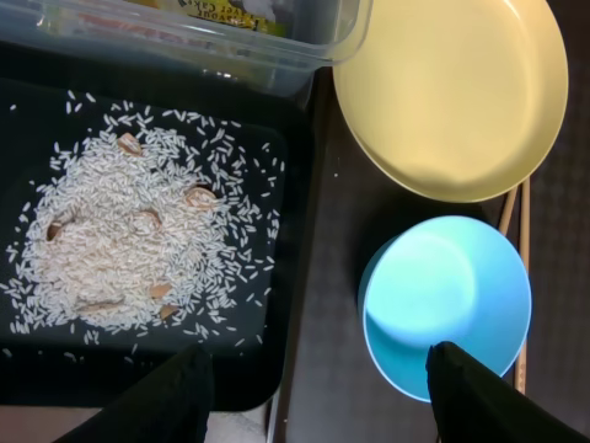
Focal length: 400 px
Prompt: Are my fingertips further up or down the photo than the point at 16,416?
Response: Up

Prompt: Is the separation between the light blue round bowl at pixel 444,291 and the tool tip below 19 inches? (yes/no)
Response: Yes

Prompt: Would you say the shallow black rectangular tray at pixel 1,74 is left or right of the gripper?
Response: Left

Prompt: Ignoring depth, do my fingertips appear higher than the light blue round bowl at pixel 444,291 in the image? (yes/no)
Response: No

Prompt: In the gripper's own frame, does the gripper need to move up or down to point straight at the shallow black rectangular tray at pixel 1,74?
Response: Up

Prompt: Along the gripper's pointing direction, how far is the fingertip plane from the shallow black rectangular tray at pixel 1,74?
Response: About 17.4 centimetres

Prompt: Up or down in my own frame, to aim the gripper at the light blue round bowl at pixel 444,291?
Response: Down

